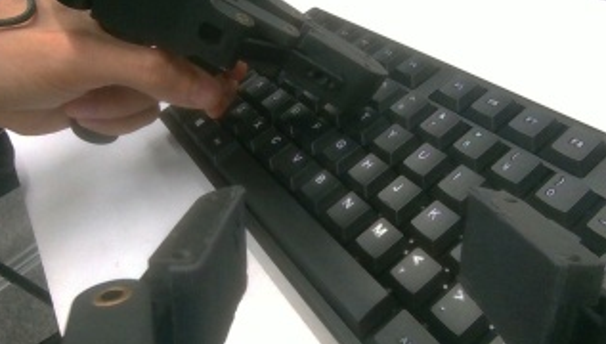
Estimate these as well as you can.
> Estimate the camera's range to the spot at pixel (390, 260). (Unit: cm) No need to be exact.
15 cm
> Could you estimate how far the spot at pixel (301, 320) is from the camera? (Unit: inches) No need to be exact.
6 in
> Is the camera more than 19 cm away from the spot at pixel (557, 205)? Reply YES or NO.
NO
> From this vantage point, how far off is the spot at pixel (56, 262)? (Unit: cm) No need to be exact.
22 cm
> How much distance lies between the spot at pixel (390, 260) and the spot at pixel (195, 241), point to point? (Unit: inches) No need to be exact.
4 in
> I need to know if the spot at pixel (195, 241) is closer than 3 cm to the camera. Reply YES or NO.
NO
